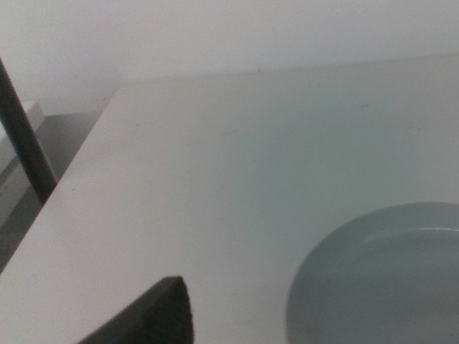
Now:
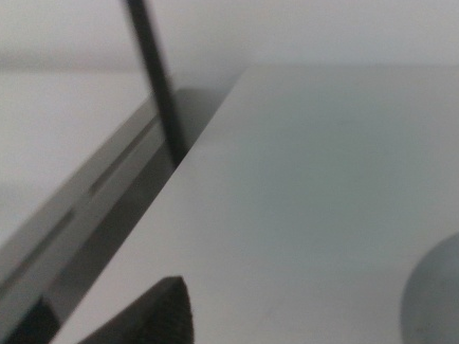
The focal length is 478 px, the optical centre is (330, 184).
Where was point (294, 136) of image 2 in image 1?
[174, 152]
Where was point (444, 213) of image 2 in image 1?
[328, 209]
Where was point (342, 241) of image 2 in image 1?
[229, 254]
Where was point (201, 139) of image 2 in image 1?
[71, 168]
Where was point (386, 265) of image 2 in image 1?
[274, 270]
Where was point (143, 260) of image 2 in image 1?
[11, 310]
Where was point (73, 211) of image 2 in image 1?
out of view
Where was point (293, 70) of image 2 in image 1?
[169, 83]
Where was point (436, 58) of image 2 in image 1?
[312, 58]
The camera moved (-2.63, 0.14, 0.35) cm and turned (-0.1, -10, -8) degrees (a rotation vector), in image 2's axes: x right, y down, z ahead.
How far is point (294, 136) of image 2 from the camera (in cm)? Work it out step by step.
Same point in image 1: (174, 152)
Lens distortion: small
Corrected for the turn = (174, 152) rotated by (0.1, 10, 8) degrees = (268, 138)
Disparity in x = 268 - 294 = -26 px
Pixels from centre = 268 - 330 = -62 px
Depth = (focal length * move right - pixels from centre * move ahead) / disparity = (478 * (-2.63) - (-62) * 0.35) / (-26) = (-1257.14 - (-21.7)) / (-26) = -1235.44 / (-26) = 47.5 cm
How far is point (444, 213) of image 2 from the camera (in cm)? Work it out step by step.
Same point in image 1: (328, 209)
Lens distortion: small
Corrected for the turn = (328, 209) rotated by (0.1, 10, 8) degrees = (408, 214)
Disparity in x = 408 - 444 = -36 px
Pixels from centre = 408 - 330 = 78 px
Depth = (focal length * move right - pixels from centre * move ahead) / disparity = (478 * (-2.63) - 78 * 0.35) / (-36) = (-1257.14 - 27.3) / (-36) = -1284.44 / (-36) = 35.7 cm
